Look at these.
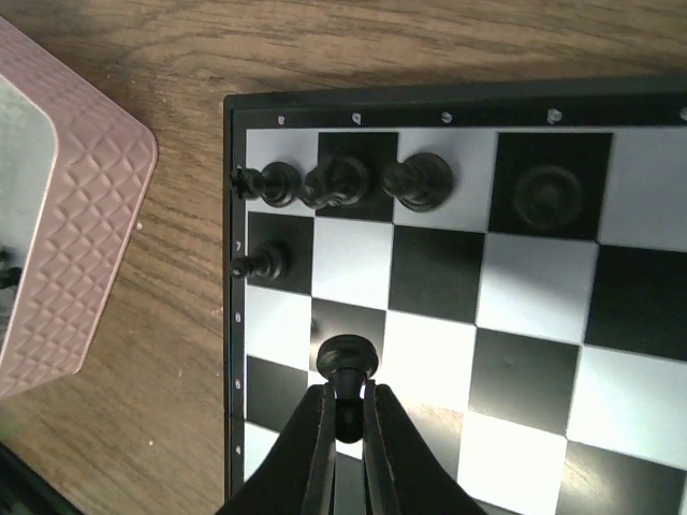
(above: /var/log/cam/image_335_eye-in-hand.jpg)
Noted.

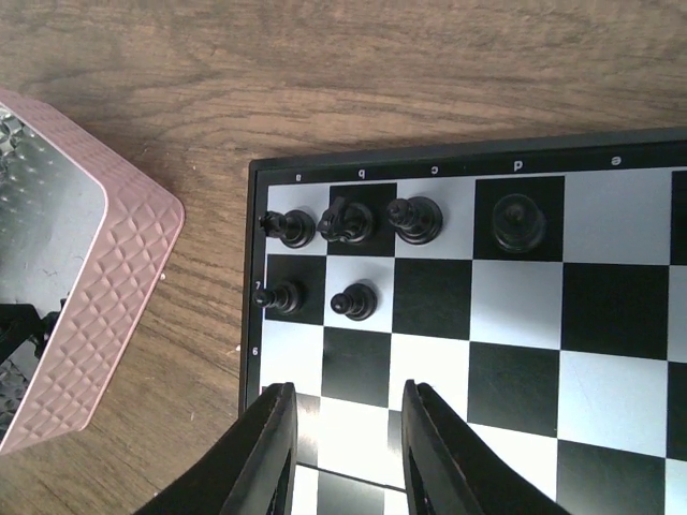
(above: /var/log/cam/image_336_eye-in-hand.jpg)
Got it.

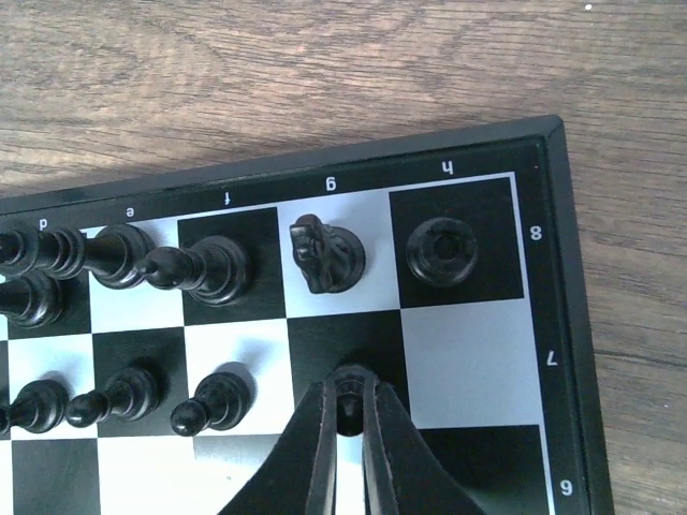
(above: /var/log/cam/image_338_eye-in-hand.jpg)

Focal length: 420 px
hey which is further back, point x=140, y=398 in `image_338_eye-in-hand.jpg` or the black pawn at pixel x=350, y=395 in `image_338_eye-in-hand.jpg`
Point x=140, y=398 in `image_338_eye-in-hand.jpg` is more distant.
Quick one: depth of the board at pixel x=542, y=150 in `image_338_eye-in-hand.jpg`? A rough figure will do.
The depth is 11 cm.
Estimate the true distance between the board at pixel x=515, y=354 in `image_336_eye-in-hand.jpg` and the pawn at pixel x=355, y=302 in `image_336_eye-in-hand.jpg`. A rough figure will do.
approx 6 cm
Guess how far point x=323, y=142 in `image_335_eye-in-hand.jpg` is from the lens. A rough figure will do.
I'd say 15 cm.
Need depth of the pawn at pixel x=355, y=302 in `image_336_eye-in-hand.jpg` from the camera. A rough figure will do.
It's about 17 cm away.
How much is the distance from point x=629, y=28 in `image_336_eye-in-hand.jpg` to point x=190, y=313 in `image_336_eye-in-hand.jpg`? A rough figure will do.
25 cm
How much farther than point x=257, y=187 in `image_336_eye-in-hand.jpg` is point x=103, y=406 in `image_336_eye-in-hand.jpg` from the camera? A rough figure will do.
Just about 6 cm.
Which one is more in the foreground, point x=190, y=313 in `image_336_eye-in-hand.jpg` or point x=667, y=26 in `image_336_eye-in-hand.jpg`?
Point x=667, y=26 in `image_336_eye-in-hand.jpg` is nearer the lens.
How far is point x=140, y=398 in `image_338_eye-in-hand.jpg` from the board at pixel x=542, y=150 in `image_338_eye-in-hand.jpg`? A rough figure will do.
Looks like 13 cm.
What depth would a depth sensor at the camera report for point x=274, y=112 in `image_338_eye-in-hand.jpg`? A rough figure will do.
I'd estimate 14 cm.
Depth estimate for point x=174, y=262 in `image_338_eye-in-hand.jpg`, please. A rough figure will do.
About 9 cm.
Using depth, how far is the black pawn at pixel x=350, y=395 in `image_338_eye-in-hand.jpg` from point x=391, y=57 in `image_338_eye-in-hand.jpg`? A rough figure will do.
Best guess: 10 cm.
